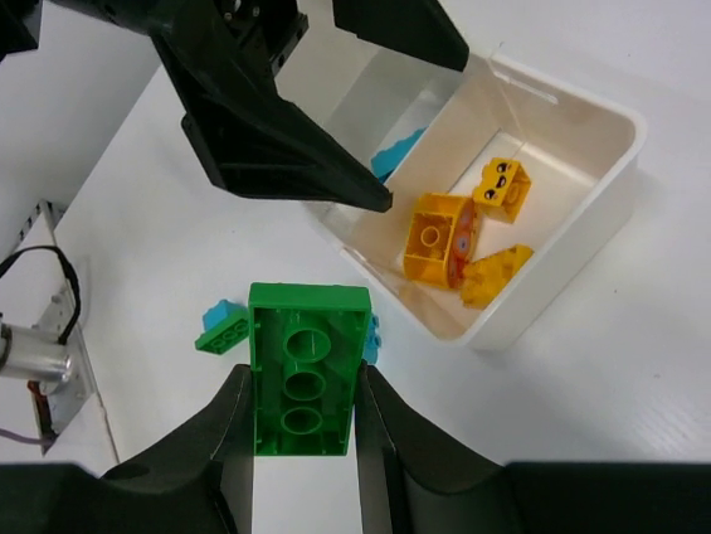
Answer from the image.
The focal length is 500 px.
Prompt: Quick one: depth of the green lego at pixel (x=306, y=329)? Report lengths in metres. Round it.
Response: 0.13 metres.

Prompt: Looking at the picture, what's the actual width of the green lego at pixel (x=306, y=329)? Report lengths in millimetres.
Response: 29 millimetres.

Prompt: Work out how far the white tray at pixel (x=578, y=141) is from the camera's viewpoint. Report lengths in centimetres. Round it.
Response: 28 centimetres.

